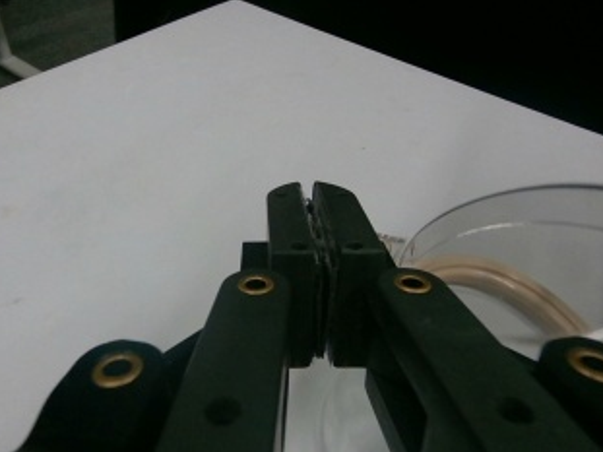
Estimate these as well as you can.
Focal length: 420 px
What's the range from the camera to the surface at (156, 179)? ~12 inches
What's the range from the camera to the surface at (369, 66)? ~19 inches
What's the range from the camera to the surface at (39, 332)? ~8 inches
What's the range from the camera to the surface at (386, 187)? ~13 inches
What's the range from the camera to the surface at (115, 165)? ~12 inches
